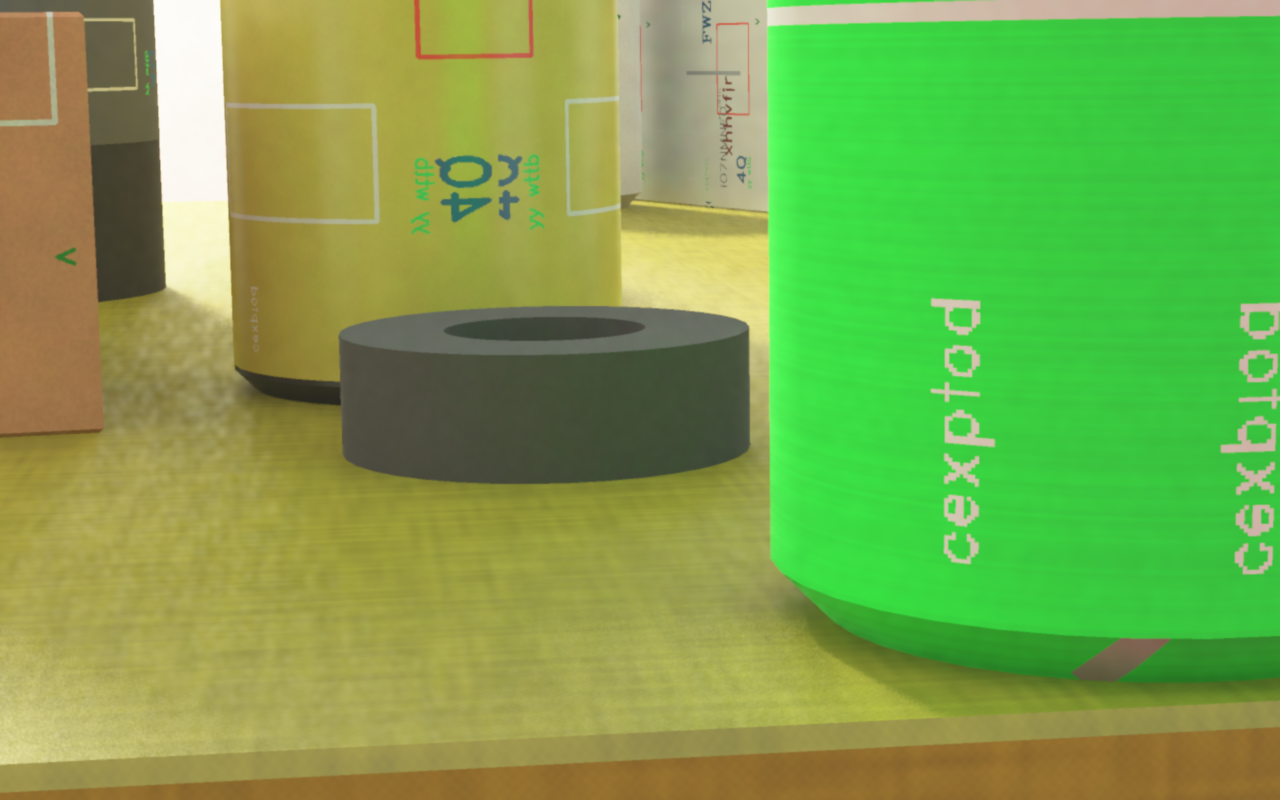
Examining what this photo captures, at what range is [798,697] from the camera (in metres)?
0.23

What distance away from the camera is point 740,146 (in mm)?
896

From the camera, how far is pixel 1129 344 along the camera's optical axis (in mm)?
224

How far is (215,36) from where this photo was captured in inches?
117.37

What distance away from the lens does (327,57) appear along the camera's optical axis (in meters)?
0.41

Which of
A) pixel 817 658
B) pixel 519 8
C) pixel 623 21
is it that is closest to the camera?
pixel 817 658

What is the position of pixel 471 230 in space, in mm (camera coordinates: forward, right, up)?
(414, -29, 30)

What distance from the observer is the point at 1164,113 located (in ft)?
0.72

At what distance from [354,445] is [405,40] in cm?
8.2

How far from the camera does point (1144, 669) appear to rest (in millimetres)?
232

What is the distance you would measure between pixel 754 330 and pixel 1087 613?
0.985 ft

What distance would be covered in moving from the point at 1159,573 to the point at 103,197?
0.43 metres

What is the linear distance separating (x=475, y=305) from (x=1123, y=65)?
210 millimetres

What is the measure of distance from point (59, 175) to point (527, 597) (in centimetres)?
15.3

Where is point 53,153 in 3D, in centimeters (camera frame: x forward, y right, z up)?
(38.8, -9.6, 4.0)

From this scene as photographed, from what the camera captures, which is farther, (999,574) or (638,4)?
(638,4)

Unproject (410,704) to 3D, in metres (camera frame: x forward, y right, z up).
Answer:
(0.230, -0.022, -0.030)

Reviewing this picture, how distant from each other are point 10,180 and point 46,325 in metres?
0.03

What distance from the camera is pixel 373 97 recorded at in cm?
40.9

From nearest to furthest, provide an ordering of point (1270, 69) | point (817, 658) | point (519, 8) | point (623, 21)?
point (1270, 69), point (817, 658), point (519, 8), point (623, 21)

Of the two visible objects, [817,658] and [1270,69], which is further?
[817,658]

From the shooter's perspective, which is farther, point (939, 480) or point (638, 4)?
point (638, 4)

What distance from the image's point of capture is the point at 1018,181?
0.738 feet
